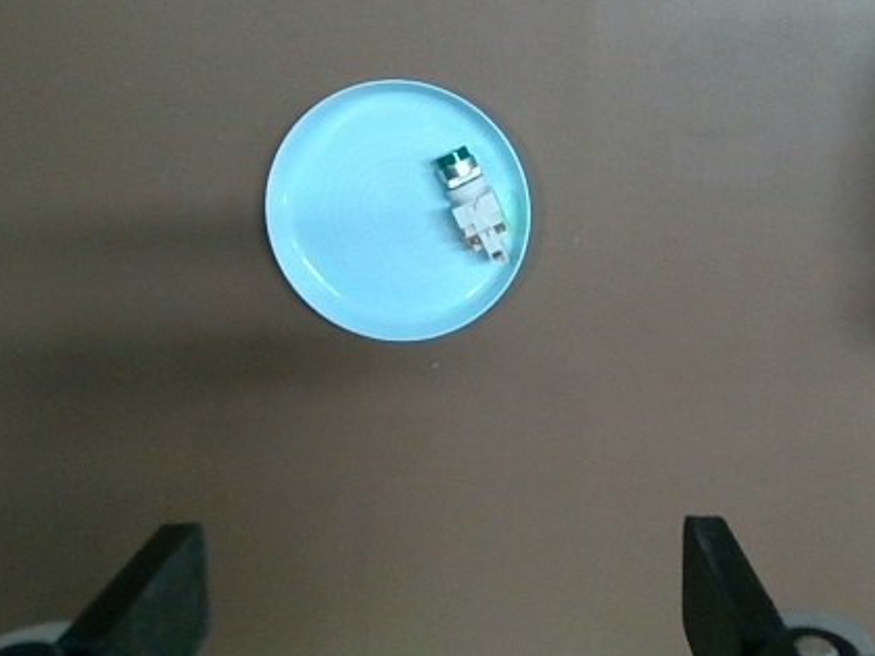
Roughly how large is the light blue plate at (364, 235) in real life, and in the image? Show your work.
True size ≈ 18.5 cm
Edges: (266, 209), (529, 209)
Size in the image = 529 - 266 = 263 px
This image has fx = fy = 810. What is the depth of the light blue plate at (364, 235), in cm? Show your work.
Depth = focal length × true size / size in the image = 810 × 18.5 / 263 = 57.0 cm
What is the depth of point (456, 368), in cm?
60.2
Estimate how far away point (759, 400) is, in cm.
60.1
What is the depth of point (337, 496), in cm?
62.5
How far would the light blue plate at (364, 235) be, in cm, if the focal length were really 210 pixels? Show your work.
Depth = focal length × true size / size in the image = 210 × 18.5 / 263 = 14.8 cm
